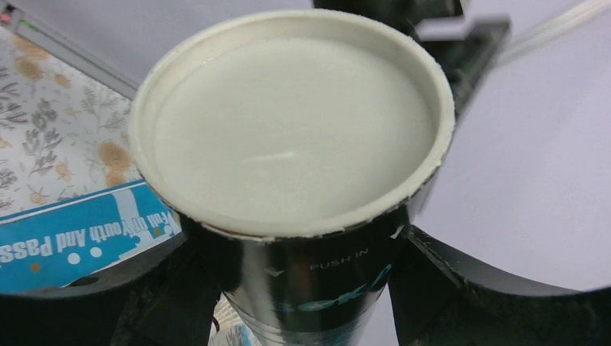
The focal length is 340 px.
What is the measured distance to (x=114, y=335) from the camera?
6.1cm

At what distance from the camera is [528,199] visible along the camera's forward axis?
620 millimetres

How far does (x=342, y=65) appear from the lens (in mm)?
92

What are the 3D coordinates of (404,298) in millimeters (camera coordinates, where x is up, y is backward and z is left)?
(-40, -109, -32)

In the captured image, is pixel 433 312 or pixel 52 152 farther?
pixel 52 152

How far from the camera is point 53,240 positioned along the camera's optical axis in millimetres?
342

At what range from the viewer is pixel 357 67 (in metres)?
0.092

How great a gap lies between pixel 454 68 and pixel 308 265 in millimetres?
121

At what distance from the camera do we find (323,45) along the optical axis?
0.316ft

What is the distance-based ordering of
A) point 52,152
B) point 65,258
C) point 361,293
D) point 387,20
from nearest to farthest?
point 361,293 < point 387,20 < point 65,258 < point 52,152

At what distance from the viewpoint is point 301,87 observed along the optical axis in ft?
0.292

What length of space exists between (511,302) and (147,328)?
70 millimetres

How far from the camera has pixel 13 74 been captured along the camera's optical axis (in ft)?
1.317

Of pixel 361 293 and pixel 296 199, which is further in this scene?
pixel 361 293

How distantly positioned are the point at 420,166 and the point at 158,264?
0.222 feet

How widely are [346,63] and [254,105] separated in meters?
0.028

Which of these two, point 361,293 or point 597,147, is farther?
point 597,147

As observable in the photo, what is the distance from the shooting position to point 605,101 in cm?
60.9

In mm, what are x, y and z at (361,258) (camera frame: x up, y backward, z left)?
(-19, -75, -12)

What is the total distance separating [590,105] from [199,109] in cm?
76.9

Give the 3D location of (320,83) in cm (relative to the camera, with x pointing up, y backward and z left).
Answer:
(2.3, -8.9, -0.4)

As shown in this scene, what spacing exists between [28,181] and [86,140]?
9.7 centimetres

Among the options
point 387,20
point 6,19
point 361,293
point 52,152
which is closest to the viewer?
point 361,293
